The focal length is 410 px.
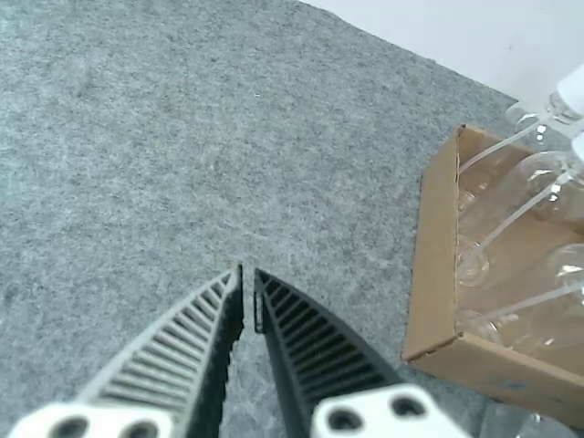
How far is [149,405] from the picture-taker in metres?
0.08

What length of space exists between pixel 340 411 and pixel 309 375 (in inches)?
0.67

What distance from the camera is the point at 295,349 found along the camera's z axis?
3.86 inches

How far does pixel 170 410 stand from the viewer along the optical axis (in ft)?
0.25

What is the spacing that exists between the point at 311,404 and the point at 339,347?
17 millimetres

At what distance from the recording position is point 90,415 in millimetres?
69

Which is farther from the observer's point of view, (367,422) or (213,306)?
(213,306)

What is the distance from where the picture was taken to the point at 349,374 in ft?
0.29

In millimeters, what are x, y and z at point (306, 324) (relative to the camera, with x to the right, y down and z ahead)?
(5, 27, 105)

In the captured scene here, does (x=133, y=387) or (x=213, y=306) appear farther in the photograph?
(x=213, y=306)

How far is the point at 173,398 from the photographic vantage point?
80mm

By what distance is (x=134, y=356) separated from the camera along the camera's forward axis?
0.292ft

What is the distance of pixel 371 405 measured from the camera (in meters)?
0.07

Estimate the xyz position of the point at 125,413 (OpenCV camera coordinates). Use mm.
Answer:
(-27, 33, 69)

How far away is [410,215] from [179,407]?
0.32m

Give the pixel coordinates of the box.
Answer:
(433, 265)

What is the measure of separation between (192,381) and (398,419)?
4.0cm
